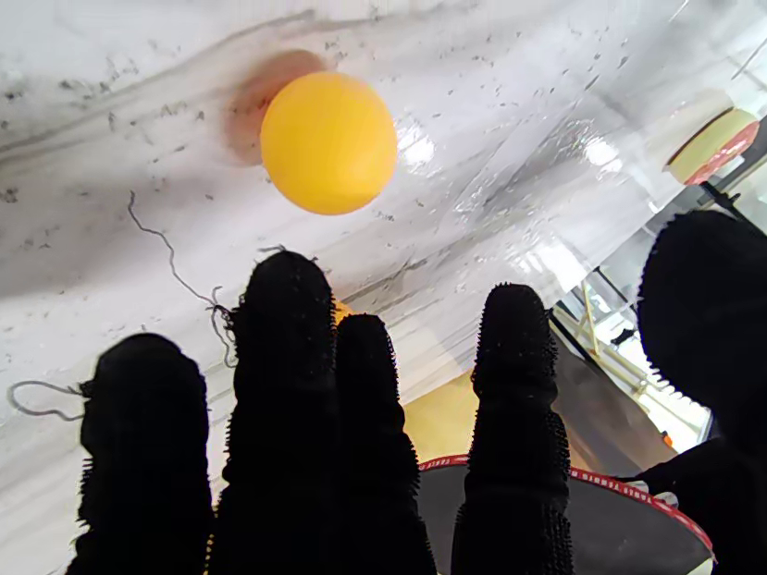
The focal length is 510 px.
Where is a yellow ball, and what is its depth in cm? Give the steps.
Location: (327, 137)
Edge pixels: (328, 72), (328, 214)
Size in pixels = 214 - 72 = 142 px
Real size ≈ 3.7 cm
Distance = focal length × real size / size in pixels = 510 × 3.7 / 142 = 13.3 cm
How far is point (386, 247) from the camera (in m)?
0.281
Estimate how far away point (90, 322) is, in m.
0.178
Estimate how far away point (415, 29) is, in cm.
16.2
